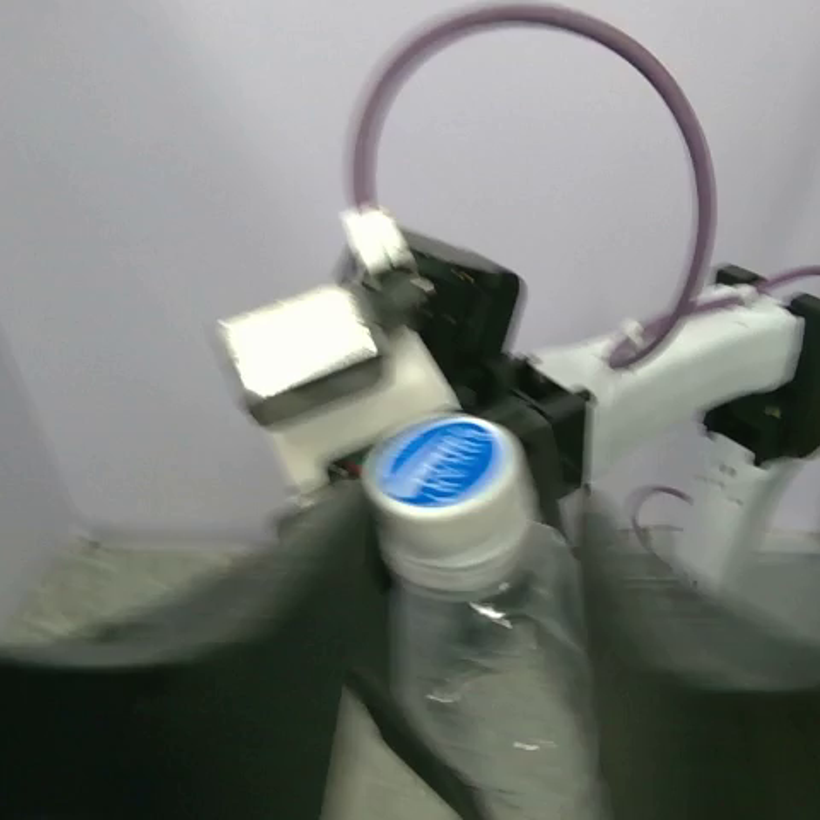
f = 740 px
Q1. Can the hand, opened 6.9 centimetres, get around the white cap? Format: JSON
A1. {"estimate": true}

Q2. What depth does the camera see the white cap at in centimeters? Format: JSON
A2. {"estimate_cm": 14.1}

